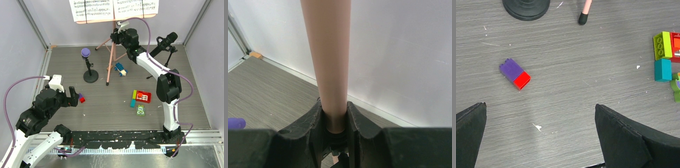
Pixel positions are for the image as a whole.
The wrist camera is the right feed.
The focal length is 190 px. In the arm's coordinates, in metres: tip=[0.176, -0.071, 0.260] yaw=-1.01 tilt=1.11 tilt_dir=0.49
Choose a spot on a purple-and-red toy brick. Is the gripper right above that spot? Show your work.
Purple-and-red toy brick: at (514, 73)
Spot straight below the gripper: (523, 120)
Gap right in the image ≈ -0.022 m
Gap up in the image ≈ 0.088 m
Image right, in the arm's axes = (cos(yaw), sin(yaw)) = (cos(-1.01), sin(-1.01)) = (0.532, -0.847)
Image up, in the arm's axes = (-sin(yaw), cos(yaw)) = (0.847, 0.532)
Move = gap right × image right + gap up × image up = -0.022 × (0.532, -0.847) + 0.088 × (0.847, 0.532) = (0.063, 0.065) m
New position = tip + move = (0.176, -0.071) + (0.063, 0.065) = (0.239, -0.006) m
Length of the move = √(0.063² + 0.065²) = 0.091 m
Lined up (within 0.02 m)? 0.091 ≥ 0.02, so no
